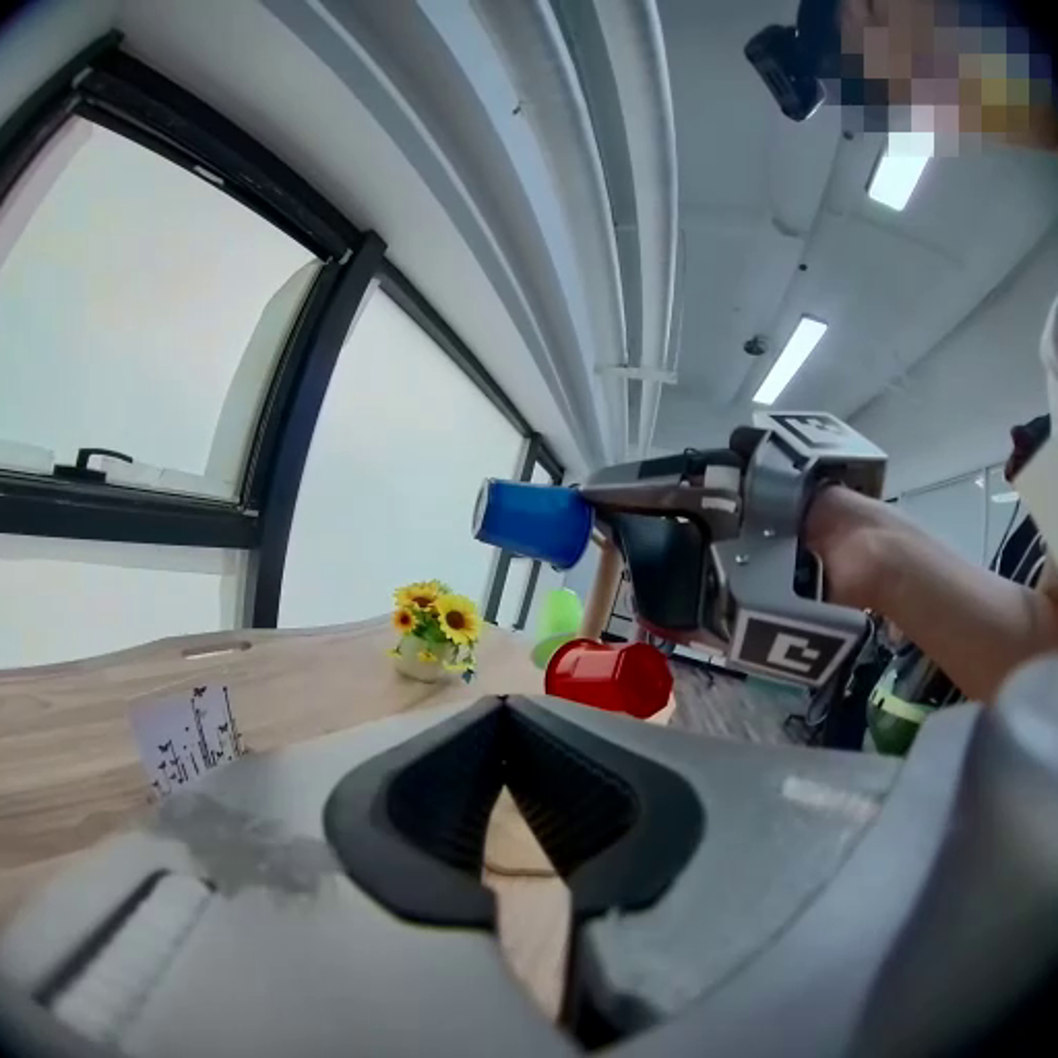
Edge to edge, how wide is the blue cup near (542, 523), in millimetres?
Something like 52mm.

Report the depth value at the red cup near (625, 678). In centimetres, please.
18.1cm, roughly.

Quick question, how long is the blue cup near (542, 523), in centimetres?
It's about 8.4cm long.

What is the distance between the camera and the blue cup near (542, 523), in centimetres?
The camera is 22.3cm from the blue cup near (542, 523).

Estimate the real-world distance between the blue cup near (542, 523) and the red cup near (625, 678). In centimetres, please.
roughly 11.9cm

